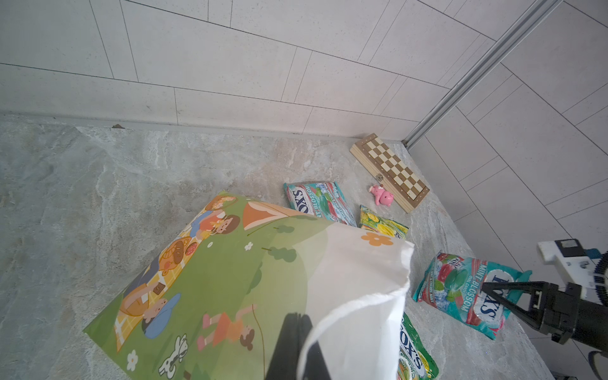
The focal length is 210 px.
**What's the physical length of the wooden chessboard (centimetres)? Just the number.**
24.1

**I need to know which of the bag at (454, 275) and the wooden chessboard is farther from the camera.**
wooden chessboard

**If I'm looking through this camera, how far away is the small pink toy (centimetres)? Just the number.**
57.8

**What is the direct line distance between the small pink toy at (383, 195) and the wooden chessboard at (370, 151) (centimetres)? Just the number.**
14.6

